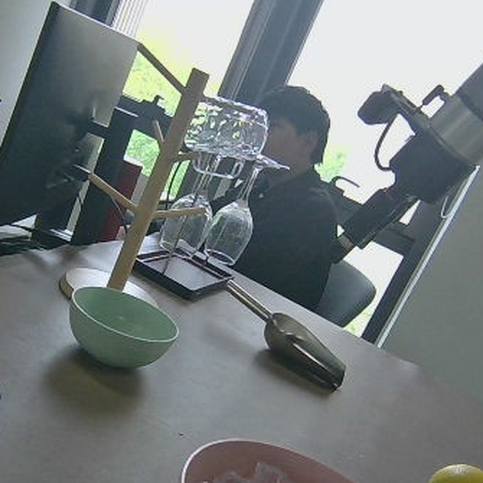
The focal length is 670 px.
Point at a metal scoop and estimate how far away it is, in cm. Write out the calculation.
Location: (293, 343)
Endpoints: (228, 281), (338, 385)
Size in pixels = sqrt((338 - 228)**2 + (385 - 281)**2) = 151 px
Actual size ~ 24.0 cm
Depth = focal length * actual size / size in pixels = 670 * 24.0 / 151 = 106.5 cm
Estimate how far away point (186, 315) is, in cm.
104.2
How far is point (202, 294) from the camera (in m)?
1.167
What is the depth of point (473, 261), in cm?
222.5
